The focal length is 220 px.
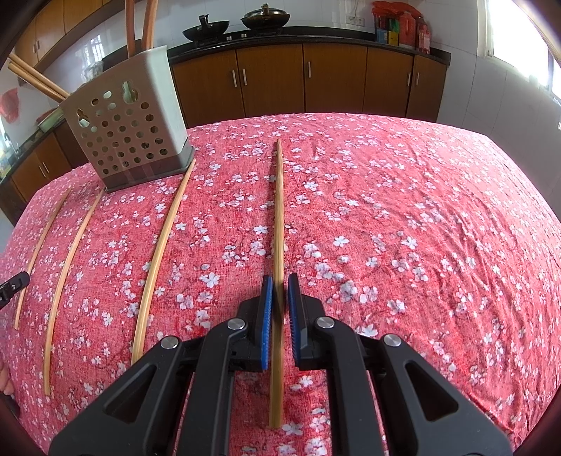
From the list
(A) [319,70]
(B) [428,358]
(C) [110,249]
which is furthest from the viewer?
(A) [319,70]

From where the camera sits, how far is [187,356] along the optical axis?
0.061 metres

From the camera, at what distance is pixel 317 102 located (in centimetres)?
122.1

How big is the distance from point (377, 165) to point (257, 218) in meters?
0.145

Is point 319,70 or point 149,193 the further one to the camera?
point 319,70

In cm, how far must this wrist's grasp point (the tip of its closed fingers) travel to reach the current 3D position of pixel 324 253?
3.9

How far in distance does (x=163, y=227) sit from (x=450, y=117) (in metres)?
1.973

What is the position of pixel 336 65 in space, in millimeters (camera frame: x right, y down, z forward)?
(347, -997, 1021)

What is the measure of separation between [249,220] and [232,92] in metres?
1.252

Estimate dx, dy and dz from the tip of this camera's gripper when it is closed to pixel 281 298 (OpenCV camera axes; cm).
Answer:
(-0.1, 0.4, -0.9)

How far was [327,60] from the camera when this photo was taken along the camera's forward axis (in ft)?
3.260

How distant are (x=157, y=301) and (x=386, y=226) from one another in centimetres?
18.0

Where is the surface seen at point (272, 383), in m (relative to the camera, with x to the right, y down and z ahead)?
(-0.004, 0.083, 0.094)

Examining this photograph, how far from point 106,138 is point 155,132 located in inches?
2.53

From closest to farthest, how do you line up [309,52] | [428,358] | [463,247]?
1. [428,358]
2. [463,247]
3. [309,52]

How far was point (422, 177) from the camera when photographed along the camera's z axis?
0.661 ft

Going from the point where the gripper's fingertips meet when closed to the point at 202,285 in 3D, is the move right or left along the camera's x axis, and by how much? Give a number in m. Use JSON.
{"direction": "left", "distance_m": 0.053}

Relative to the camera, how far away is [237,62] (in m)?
0.951

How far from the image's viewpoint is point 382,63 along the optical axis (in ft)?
3.265

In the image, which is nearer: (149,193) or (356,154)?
(149,193)

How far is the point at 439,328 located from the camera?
0.100 meters

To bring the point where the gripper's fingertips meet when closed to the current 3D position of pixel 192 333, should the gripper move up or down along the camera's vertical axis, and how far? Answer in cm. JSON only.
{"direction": "down", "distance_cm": 2.8}

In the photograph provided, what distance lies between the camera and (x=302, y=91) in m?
1.152

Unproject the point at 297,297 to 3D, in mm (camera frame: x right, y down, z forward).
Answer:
(8, 30, 92)

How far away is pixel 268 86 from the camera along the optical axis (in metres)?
1.103

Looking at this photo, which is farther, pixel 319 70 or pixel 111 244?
pixel 319 70

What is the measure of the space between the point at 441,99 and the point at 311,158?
1870 mm
